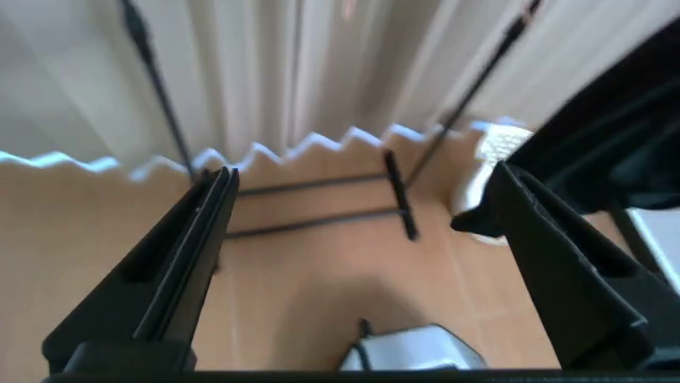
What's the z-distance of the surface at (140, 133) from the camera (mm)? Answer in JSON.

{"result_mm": 1192}

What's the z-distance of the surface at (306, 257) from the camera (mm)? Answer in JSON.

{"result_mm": 1270}

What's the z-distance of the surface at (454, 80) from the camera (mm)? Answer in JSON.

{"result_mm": 1285}

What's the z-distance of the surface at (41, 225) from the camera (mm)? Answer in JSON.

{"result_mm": 1168}

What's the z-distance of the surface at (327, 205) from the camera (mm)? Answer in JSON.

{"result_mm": 1375}

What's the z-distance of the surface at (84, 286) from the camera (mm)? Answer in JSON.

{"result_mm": 1106}

